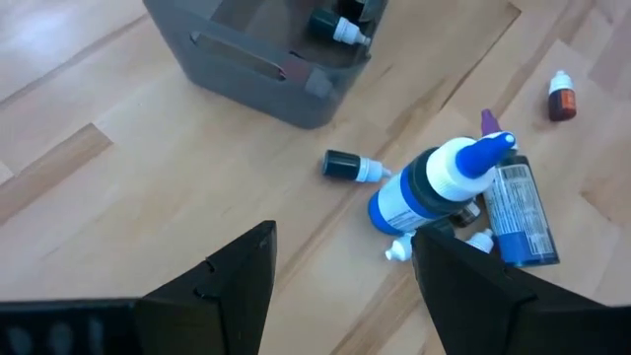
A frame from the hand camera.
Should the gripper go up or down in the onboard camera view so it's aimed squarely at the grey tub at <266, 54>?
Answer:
I'd say up.
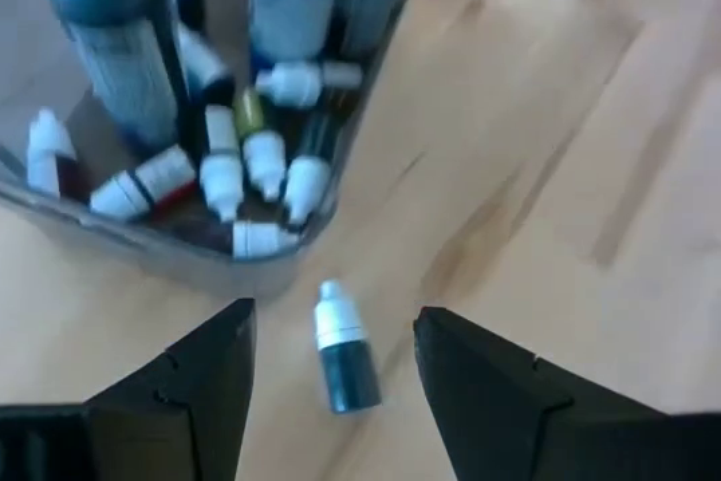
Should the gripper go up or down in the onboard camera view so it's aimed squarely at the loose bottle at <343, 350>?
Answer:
I'd say down.
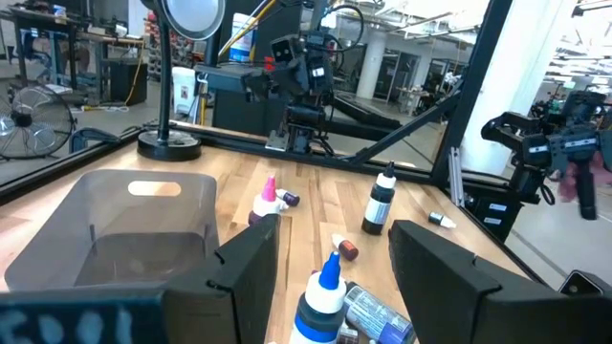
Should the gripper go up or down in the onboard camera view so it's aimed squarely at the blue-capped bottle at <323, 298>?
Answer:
I'd say down.
